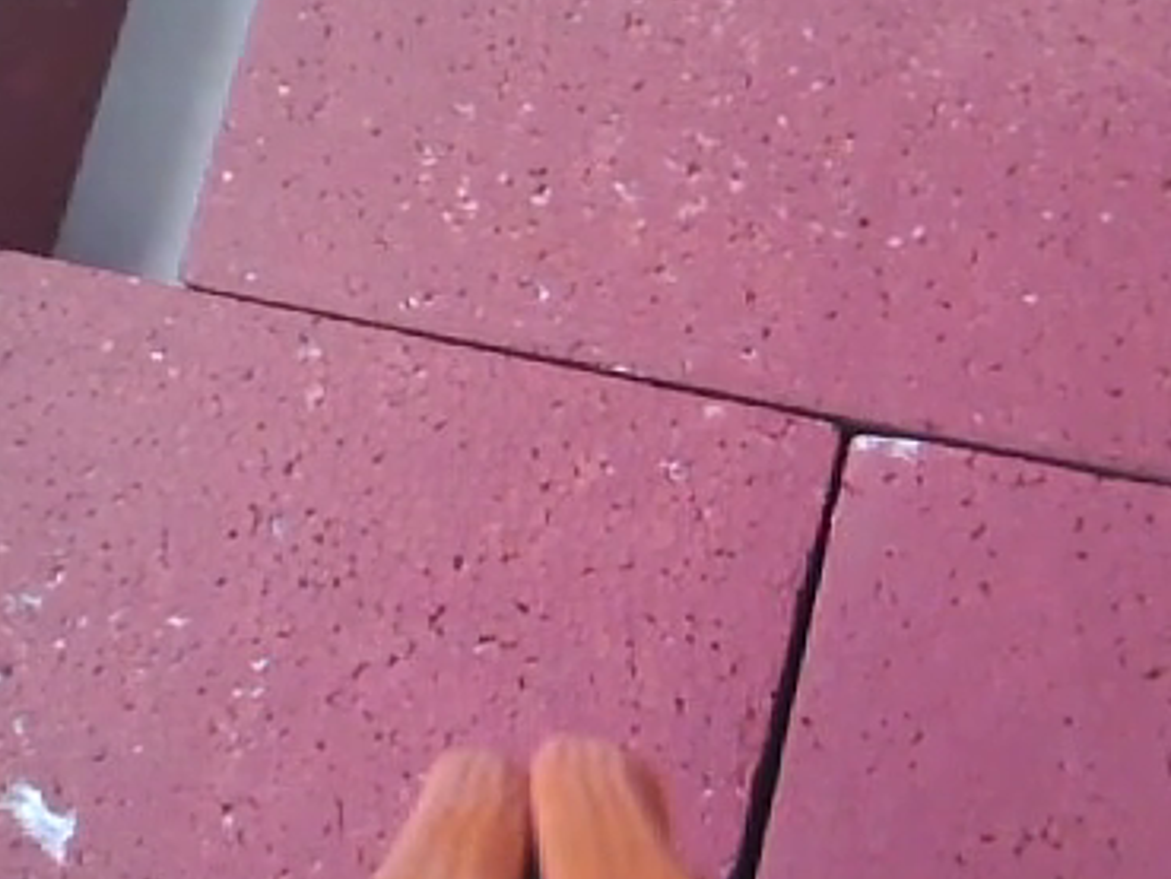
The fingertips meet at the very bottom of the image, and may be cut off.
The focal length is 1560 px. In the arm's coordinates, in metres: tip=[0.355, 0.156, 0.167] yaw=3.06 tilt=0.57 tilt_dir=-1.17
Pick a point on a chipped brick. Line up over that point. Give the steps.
Chipped brick: at (169, 579)
Where the gripper would land: (768, 763)
Error right in the image ~ -0.109 m
Error up in the image ~ 0.029 m
Image right, in the arm's axes = (cos(yaw), sin(yaw)) = (cos(3.06), sin(3.06)) = (-0.997, 0.082)
Image up, in the arm's axes = (-sin(yaw), cos(yaw)) = (-0.082, -0.997)
Move = error right * image right + error up * image up = -0.109 * (-0.997, 0.082) + 0.029 * (-0.082, -0.997) = (0.106, -0.038) m
Target = tip + move = (0.355, 0.156) + (0.106, -0.038) = (0.461, 0.118) m
Length of the move = sqrt(0.106**2 + (-0.038)**2) = 0.113 m
Lined up before the move (within 0.02 m)? 0.113 >= 0.02, so no
